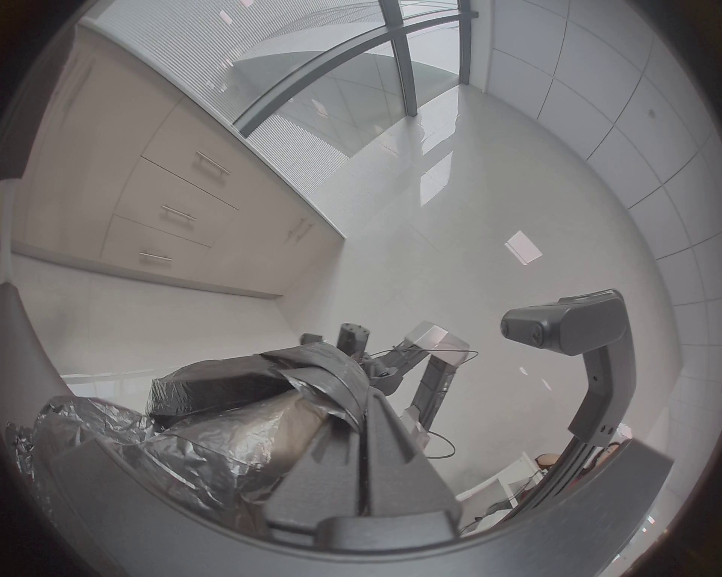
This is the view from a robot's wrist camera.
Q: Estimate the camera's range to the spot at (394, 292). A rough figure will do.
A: 1282 mm
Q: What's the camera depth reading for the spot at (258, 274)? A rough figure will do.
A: 1121 mm
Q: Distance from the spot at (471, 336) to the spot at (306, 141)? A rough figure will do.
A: 1706 mm
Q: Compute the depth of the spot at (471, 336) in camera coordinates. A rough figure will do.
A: 1109 mm
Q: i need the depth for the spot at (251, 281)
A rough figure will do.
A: 1125 mm
